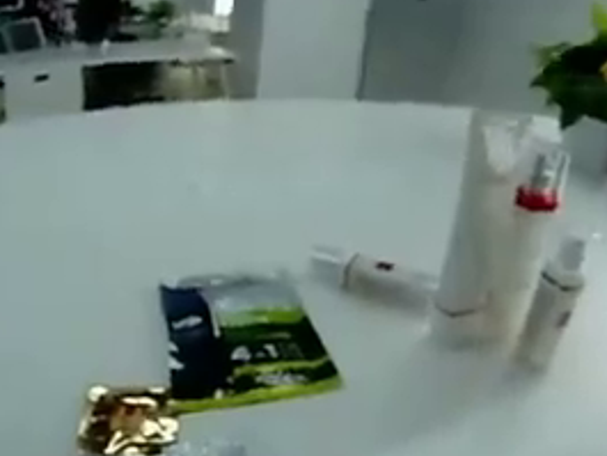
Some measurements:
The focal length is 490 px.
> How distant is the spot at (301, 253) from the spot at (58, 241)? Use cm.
I'd say 26.2 cm.
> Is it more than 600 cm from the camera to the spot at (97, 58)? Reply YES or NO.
NO
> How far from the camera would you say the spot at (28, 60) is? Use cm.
Somewhere near 225.4 cm.
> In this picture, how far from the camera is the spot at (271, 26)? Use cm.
Close to 266.7 cm.
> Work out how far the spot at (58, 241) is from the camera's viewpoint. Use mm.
Maybe 473 mm.
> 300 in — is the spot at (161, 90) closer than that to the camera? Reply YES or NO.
YES
